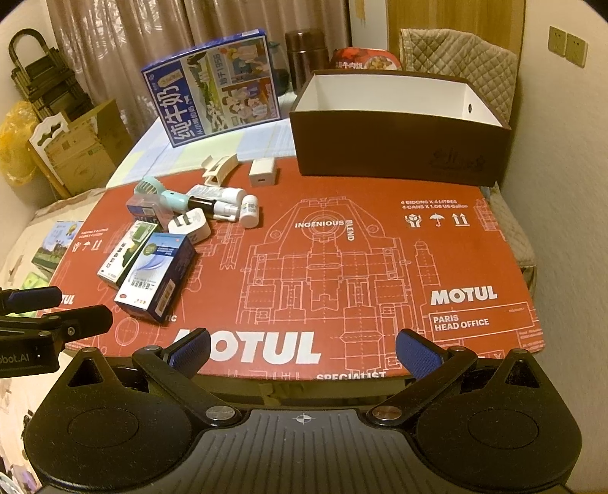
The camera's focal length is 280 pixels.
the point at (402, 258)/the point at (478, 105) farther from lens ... the point at (478, 105)
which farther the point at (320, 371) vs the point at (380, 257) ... the point at (380, 257)
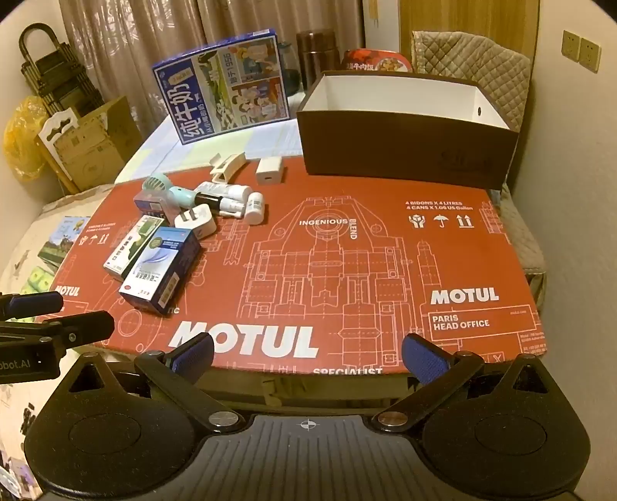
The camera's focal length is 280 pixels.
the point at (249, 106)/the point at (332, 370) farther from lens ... the point at (249, 106)
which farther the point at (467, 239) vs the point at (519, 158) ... the point at (519, 158)
